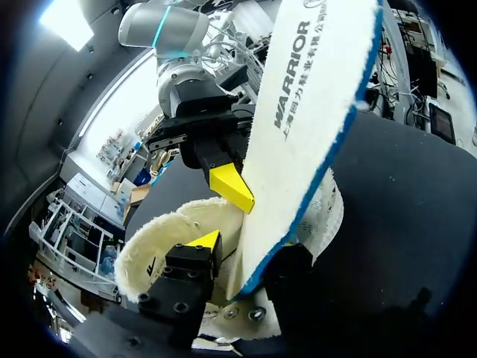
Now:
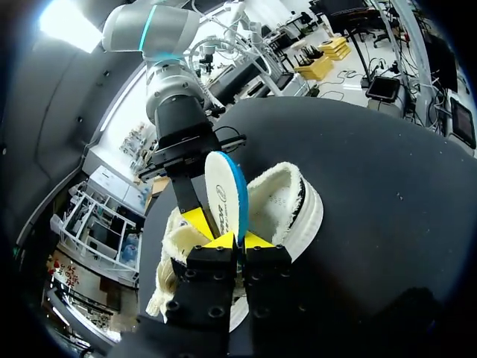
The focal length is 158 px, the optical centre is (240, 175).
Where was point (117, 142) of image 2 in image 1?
[94, 150]
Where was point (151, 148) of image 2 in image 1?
[128, 157]
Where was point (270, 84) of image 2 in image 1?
[250, 94]
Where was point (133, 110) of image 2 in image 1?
[112, 116]
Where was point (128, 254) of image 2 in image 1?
[107, 267]
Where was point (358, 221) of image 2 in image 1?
[360, 203]
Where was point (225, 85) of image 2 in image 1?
hidden
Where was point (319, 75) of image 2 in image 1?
hidden
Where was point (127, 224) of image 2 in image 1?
[105, 236]
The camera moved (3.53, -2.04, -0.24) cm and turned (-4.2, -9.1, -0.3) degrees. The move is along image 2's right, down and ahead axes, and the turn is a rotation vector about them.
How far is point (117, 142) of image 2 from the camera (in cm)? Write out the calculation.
In image 1: (94, 150)
Lens distortion: too large to triangulate
Depth ≈ 373.5 cm
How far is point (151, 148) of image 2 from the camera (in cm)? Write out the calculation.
In image 1: (128, 157)
Lens distortion: too large to triangulate
Depth ≈ 415.3 cm
